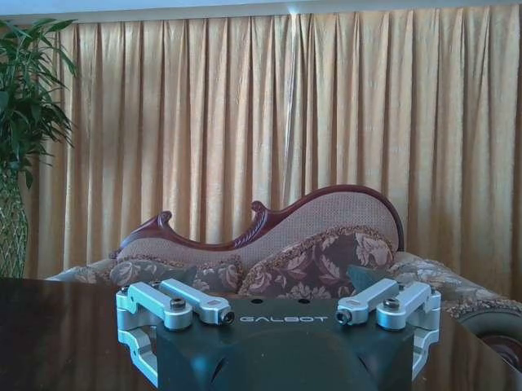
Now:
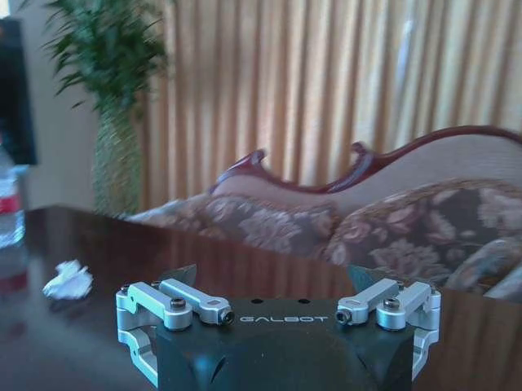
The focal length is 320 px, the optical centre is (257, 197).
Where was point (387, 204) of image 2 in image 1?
[285, 253]
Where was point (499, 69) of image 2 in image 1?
[357, 143]
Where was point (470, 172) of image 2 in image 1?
[346, 222]
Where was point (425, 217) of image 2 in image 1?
[316, 262]
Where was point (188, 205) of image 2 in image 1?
[89, 271]
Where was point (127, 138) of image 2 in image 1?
[12, 204]
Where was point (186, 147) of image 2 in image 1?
[84, 213]
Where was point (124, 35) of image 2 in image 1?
[18, 99]
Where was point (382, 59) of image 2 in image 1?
[270, 132]
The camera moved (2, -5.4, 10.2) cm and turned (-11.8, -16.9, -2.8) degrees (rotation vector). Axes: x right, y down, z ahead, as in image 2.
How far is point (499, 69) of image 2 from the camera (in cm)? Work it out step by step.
Match in image 1: (357, 143)
Lens distortion: small
With the camera's turn undone = (357, 143) rotated by (11.8, 16.9, 2.8) degrees = (491, 65)
Disparity in x = 491 − 499 = -8 px, too small to triangulate
Estimated depth ≈ 180.8 cm
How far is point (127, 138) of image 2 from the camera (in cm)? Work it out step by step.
Match in image 1: (12, 204)
Lens distortion: small
With the camera's turn undone = (12, 204) rotated by (11.8, 16.9, 2.8) degrees = (136, 133)
Disparity in x = 136 − 127 = 9 px, too small to triangulate
Estimated depth ≈ 216.8 cm
